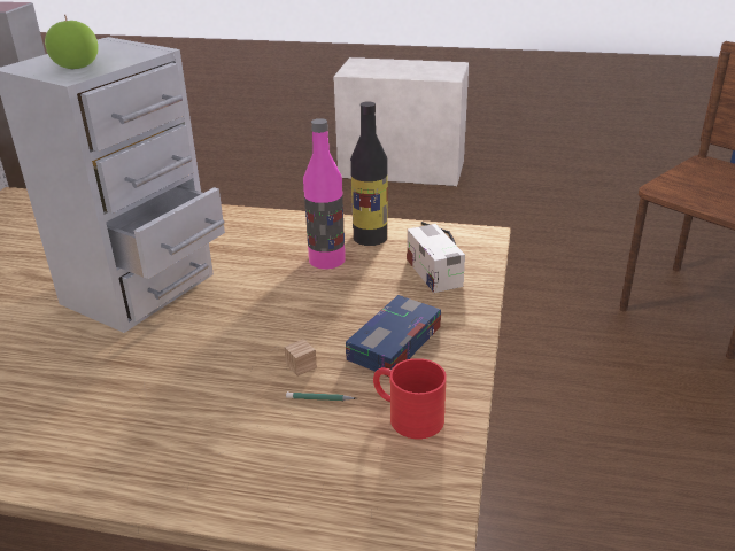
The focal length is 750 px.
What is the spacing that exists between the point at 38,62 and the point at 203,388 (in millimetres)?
602

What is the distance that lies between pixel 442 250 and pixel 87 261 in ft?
2.122

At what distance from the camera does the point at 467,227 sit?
5.491ft

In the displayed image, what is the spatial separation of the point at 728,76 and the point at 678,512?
56.01 inches

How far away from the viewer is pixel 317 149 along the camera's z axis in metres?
1.423

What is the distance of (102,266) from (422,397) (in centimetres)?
60.9

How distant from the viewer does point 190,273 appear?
1.399 meters

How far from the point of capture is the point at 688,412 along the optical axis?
7.137 feet

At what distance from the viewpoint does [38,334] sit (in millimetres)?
1358

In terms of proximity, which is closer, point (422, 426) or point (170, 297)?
point (422, 426)

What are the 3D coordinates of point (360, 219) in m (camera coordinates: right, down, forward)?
(-0.016, -0.118, 1.587)

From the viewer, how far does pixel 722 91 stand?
2.473 metres

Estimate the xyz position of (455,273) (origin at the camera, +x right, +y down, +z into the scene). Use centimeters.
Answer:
(16.9, -0.3, 144.3)

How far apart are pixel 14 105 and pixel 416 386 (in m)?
0.790

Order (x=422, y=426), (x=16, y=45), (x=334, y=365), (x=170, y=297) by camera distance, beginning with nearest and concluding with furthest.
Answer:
(x=422, y=426)
(x=334, y=365)
(x=170, y=297)
(x=16, y=45)

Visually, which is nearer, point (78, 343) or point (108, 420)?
point (108, 420)

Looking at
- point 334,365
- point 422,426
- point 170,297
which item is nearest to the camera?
point 422,426

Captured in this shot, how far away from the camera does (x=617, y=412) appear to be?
7.156 feet

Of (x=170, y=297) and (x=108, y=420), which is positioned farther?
(x=170, y=297)

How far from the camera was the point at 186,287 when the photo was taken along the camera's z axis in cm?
144.8

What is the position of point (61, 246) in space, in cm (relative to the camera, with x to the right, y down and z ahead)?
(-54.6, -5.2, 133.8)

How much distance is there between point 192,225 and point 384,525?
0.636 meters

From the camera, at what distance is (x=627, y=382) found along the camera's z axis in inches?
90.30
